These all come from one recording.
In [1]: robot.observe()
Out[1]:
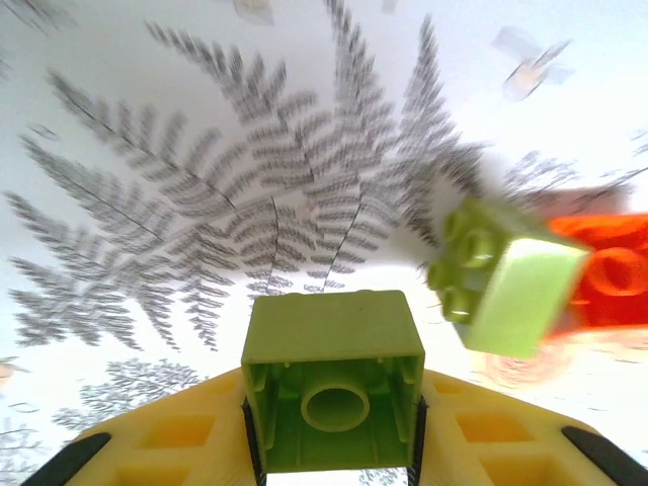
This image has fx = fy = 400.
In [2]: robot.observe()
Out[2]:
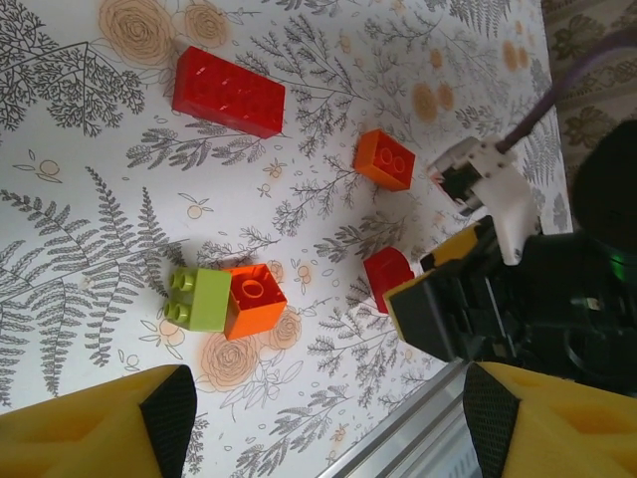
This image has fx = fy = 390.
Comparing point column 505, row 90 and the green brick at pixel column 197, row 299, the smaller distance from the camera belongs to the green brick at pixel column 197, row 299.
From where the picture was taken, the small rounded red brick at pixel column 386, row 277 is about 31 cm away.
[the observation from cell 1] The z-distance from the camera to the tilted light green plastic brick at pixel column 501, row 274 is 9 cm.
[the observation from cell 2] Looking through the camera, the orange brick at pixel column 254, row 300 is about 22 cm away.
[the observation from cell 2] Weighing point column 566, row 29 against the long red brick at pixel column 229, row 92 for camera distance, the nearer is the long red brick at pixel column 229, row 92.
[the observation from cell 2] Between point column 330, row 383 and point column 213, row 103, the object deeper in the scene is point column 330, row 383.
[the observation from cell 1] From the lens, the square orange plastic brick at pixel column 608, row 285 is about 10 cm away.
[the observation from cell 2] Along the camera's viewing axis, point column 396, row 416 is 34 cm out.
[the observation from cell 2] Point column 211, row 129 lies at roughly 24 cm from the camera.
